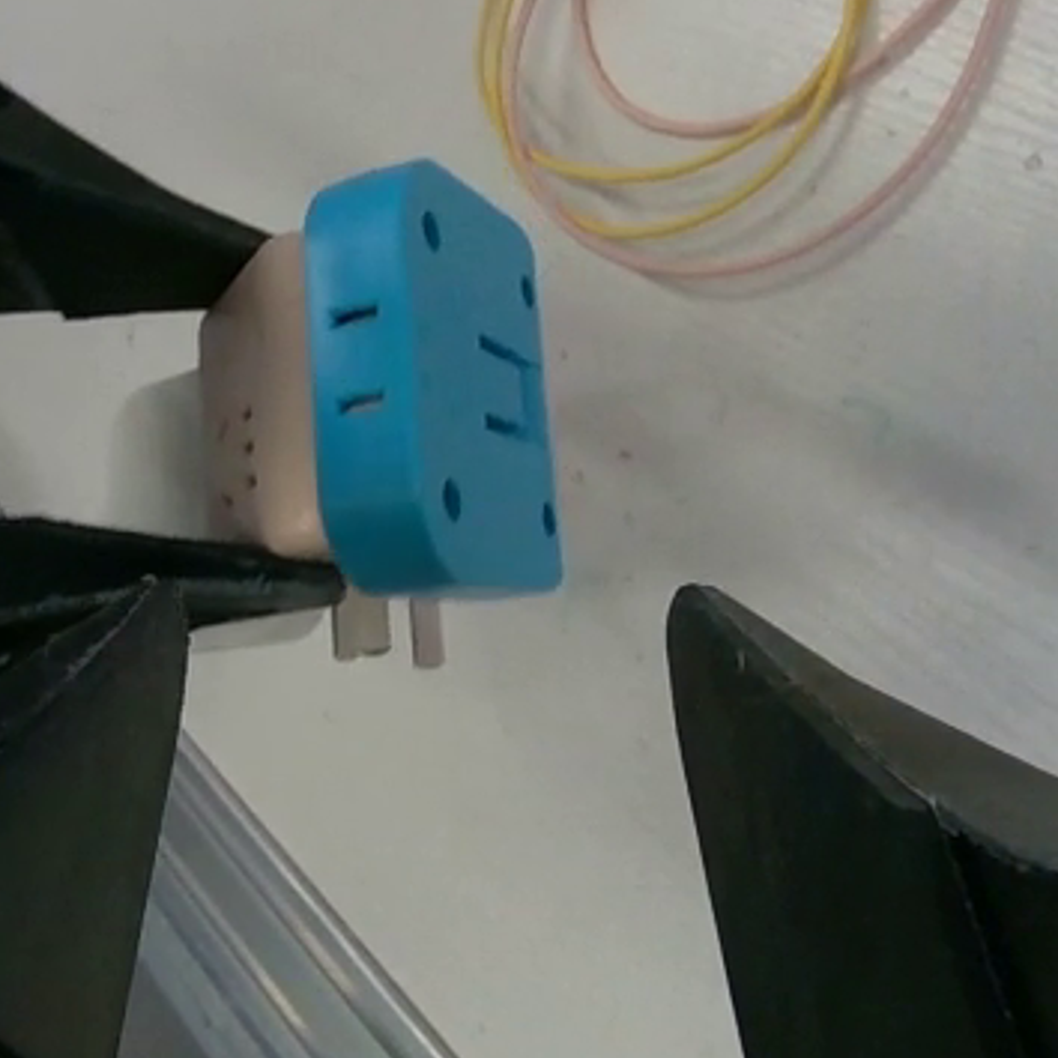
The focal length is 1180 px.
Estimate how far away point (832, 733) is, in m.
0.094
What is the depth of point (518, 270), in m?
0.189
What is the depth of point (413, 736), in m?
0.361
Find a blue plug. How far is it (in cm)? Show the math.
Position in the image: (422, 276)
Edges: (407, 166), (446, 595)
Span in the image = sqrt((446 - 407)^2 + (595 - 166)^2) = 431 px
True span: about 6.0 cm
Distance = focal length * true span / span in the image = 1180 * 6.0 / 431 = 16.4 cm
